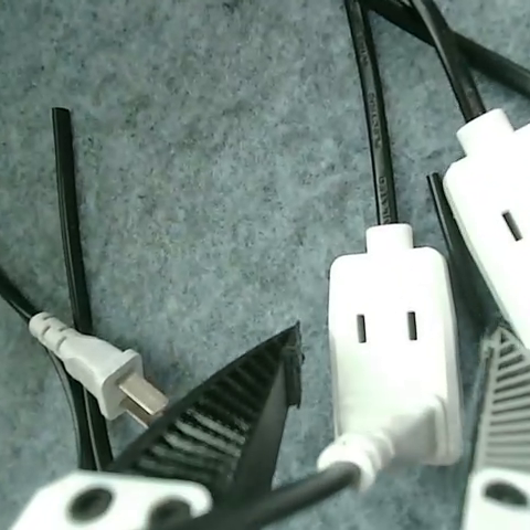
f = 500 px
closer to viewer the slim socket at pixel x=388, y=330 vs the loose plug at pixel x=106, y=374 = the slim socket
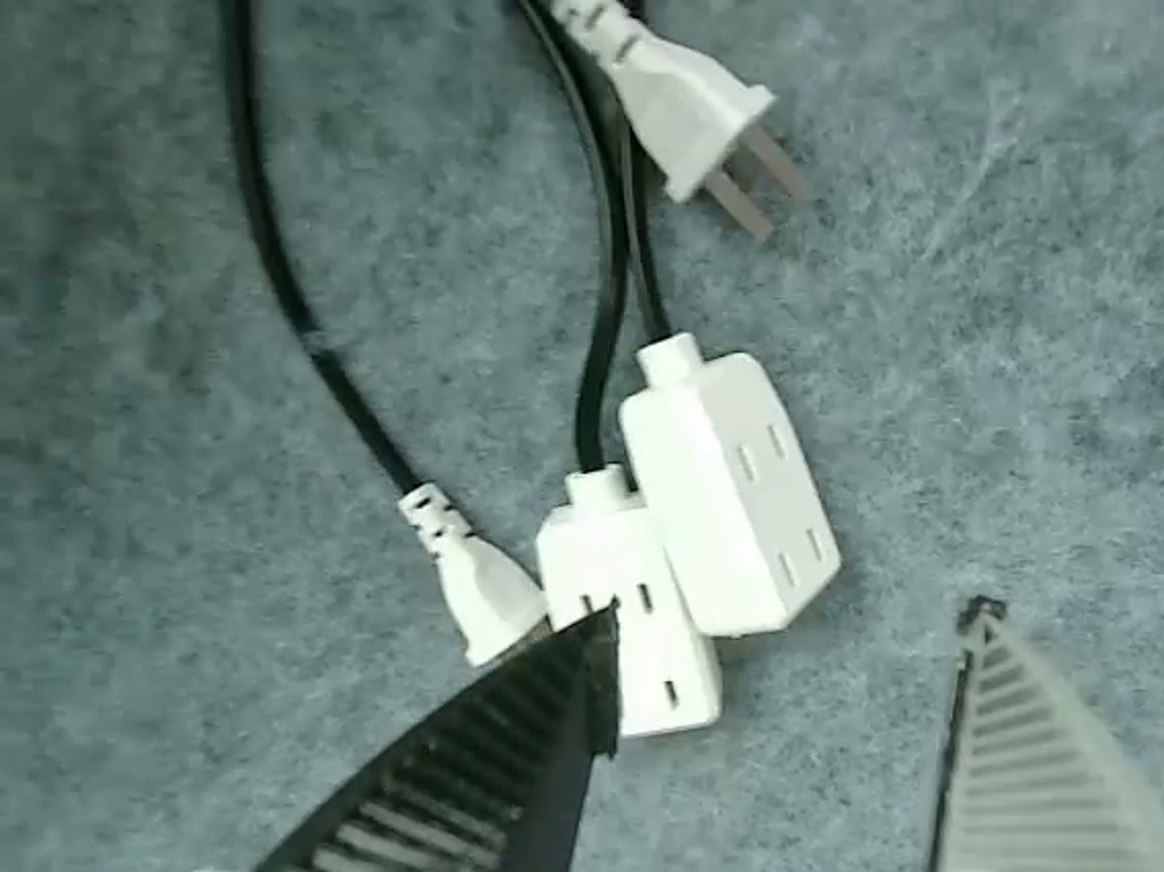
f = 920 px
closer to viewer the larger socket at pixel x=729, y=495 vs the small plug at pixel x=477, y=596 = the larger socket
